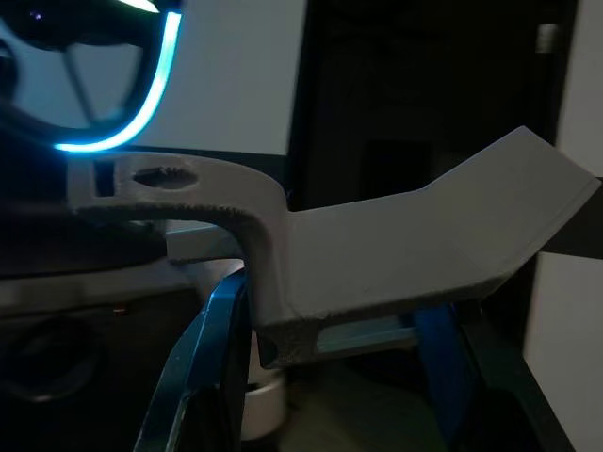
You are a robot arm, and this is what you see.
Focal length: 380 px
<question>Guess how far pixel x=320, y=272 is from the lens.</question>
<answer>71 millimetres.</answer>
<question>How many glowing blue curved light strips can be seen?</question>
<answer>There is one glowing blue curved strip.</answer>
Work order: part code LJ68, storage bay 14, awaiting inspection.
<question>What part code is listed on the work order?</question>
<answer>LJ68</answer>
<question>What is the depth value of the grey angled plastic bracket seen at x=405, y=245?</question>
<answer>I'd estimate 74 millimetres.</answer>
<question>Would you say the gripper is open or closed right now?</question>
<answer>The gripper's jaws are apart, so it is open.</answer>
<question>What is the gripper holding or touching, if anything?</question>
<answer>It seems to be holding a grey, angled part with a curved arm at one end.</answer>
